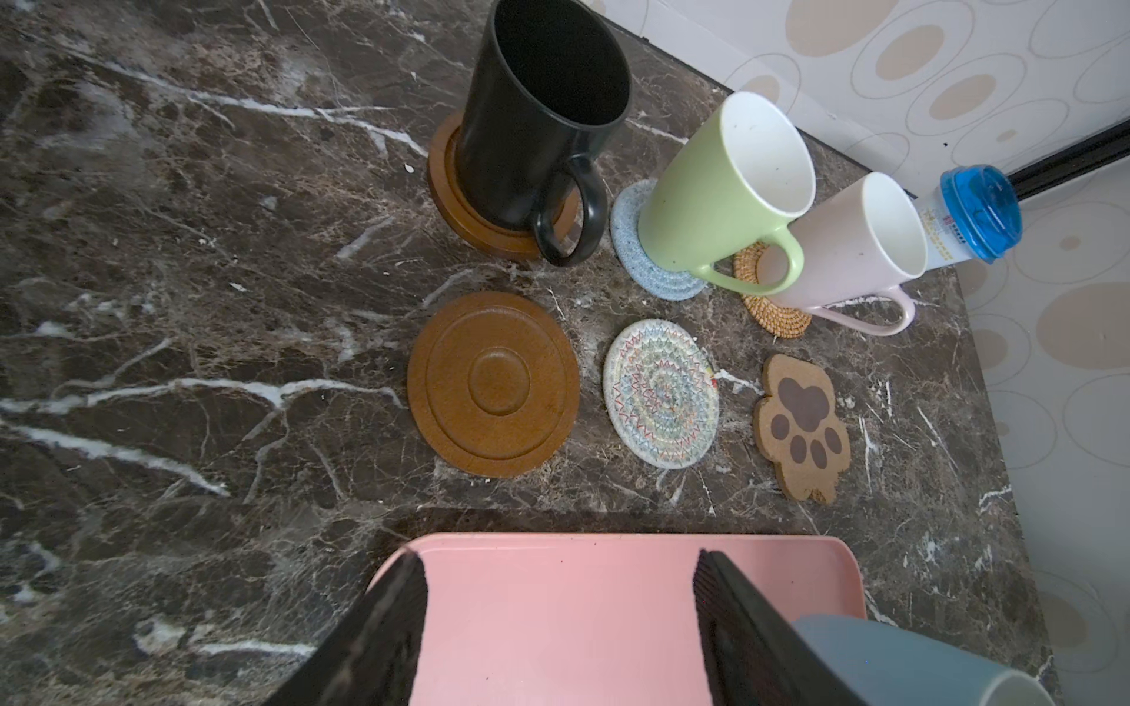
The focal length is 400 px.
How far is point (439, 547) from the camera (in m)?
0.215
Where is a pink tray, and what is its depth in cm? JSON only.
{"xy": [562, 619], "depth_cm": 23.5}
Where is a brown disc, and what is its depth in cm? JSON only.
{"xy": [492, 363], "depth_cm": 24.9}
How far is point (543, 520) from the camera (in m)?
0.246
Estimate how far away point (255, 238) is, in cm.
21.7
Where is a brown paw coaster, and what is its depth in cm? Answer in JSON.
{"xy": [798, 428], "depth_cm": 35.2}
